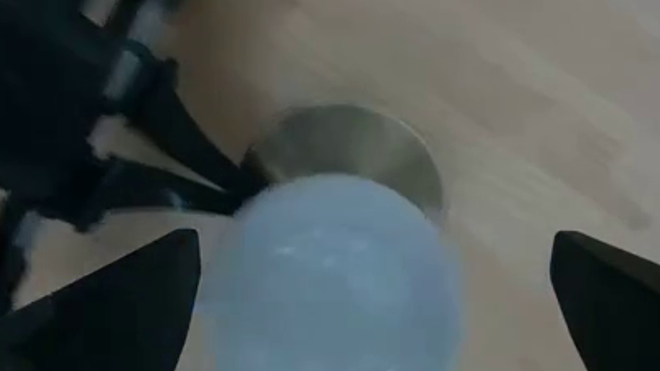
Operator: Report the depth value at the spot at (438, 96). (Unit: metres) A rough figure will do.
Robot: 0.25m
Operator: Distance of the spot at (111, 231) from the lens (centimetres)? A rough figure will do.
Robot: 27cm
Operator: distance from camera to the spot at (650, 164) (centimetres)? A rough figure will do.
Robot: 25cm
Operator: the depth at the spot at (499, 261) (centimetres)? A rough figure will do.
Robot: 26cm
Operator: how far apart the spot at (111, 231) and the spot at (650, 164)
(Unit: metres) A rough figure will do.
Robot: 0.26m
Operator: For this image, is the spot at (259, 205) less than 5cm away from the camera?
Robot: no
